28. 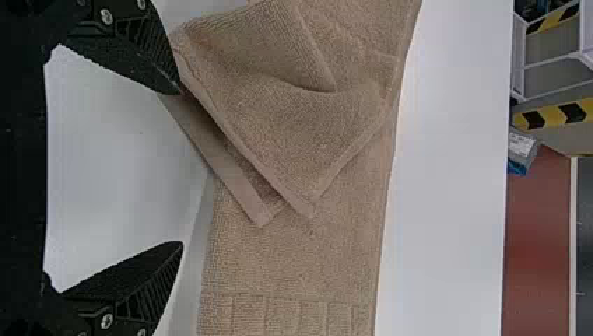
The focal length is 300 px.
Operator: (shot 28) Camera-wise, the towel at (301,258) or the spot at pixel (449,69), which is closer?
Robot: The towel at (301,258)
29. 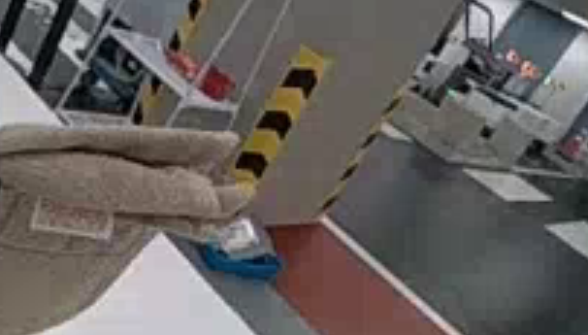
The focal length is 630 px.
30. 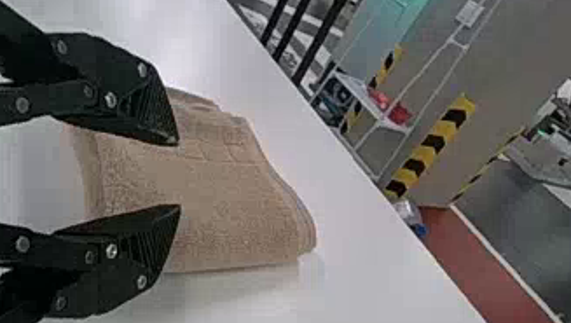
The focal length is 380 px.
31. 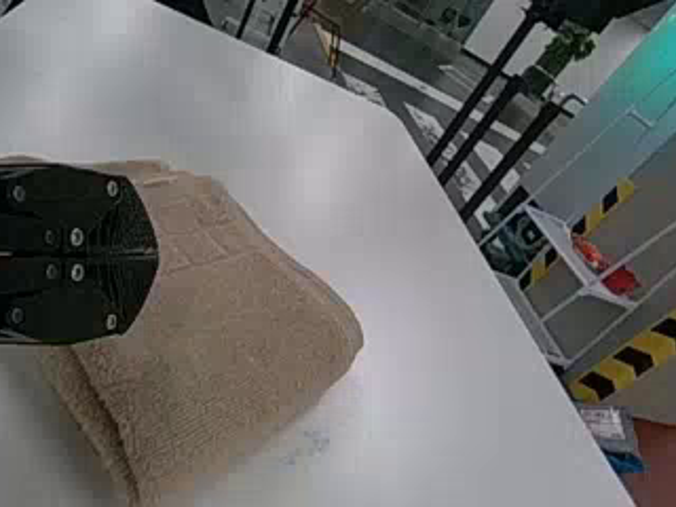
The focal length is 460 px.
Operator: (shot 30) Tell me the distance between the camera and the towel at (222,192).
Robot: 334 millimeters
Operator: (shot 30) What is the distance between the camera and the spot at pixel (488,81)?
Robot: 2014 millimeters
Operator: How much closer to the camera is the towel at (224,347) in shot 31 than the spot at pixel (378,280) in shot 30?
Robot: 127 millimeters
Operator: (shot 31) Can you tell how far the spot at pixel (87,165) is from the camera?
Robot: 347 millimeters
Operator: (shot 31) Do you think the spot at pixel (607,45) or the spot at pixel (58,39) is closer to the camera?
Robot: The spot at pixel (58,39)
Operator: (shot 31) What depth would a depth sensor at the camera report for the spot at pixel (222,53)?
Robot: 683 millimeters
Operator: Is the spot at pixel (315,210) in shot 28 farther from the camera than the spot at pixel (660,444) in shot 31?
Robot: No
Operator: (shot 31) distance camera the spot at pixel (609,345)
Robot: 2030 millimeters
